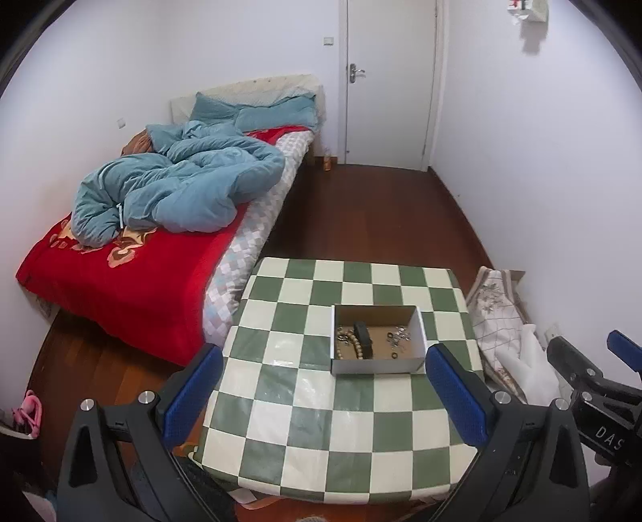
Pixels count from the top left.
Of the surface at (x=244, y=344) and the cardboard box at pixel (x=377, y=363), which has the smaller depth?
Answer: The cardboard box at pixel (x=377, y=363).
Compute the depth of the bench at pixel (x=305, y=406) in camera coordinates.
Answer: 0.413 meters.
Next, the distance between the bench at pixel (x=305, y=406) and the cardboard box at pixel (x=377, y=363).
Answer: 0.157 meters.
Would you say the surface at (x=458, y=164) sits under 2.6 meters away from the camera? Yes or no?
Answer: Yes.
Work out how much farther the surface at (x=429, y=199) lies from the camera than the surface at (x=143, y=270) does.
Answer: 1.280 meters.
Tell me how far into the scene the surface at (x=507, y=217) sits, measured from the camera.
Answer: 1.037 meters.
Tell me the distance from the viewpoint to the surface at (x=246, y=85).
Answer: 1.729 meters.
